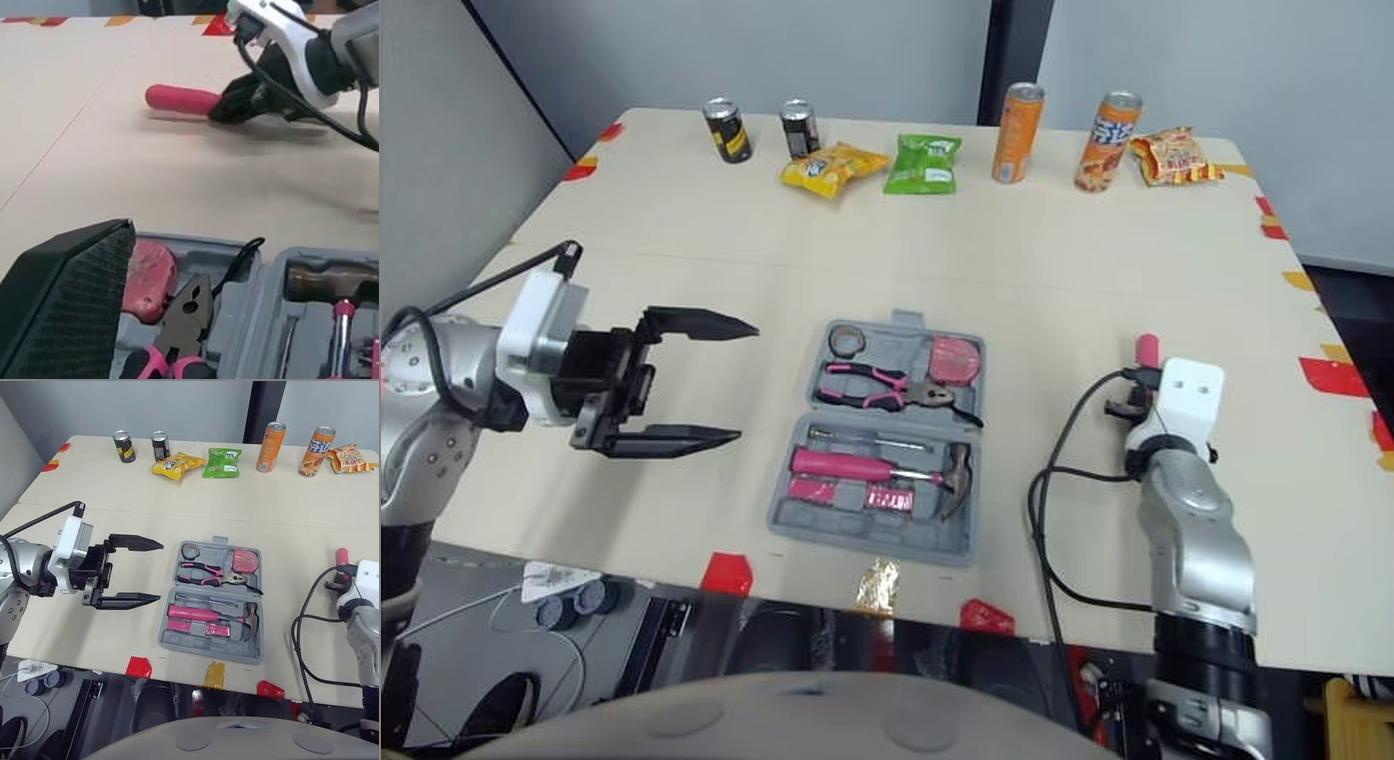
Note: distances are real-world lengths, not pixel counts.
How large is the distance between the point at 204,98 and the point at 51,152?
5.78 inches

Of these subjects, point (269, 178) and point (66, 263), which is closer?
point (66, 263)

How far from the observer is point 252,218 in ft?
1.35

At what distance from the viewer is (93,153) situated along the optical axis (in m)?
0.52

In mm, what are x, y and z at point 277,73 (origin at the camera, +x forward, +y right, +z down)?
(447, 72, -94)

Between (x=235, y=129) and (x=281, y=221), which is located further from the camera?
(x=235, y=129)

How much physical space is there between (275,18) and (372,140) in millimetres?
123

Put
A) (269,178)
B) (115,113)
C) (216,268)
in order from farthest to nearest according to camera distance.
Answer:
(115,113)
(269,178)
(216,268)

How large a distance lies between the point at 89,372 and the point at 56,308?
0.01 metres

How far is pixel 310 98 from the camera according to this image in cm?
43.1

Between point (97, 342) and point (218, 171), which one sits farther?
point (218, 171)

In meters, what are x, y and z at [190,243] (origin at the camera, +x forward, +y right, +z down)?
(0.383, 0.002, 0.036)

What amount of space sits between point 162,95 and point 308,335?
30.2cm

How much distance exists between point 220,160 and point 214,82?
143mm

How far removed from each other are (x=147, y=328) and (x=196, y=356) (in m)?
0.04

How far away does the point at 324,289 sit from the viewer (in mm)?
334

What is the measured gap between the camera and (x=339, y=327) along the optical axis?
0.31 meters

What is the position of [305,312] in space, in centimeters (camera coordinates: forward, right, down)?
(32.6, 7.0, 7.3)

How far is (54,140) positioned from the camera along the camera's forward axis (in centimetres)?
54.3

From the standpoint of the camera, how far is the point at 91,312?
8.4cm

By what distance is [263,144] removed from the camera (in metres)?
0.48

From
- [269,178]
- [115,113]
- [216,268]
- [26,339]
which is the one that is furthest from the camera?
[115,113]

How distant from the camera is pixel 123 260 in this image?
0.10 m
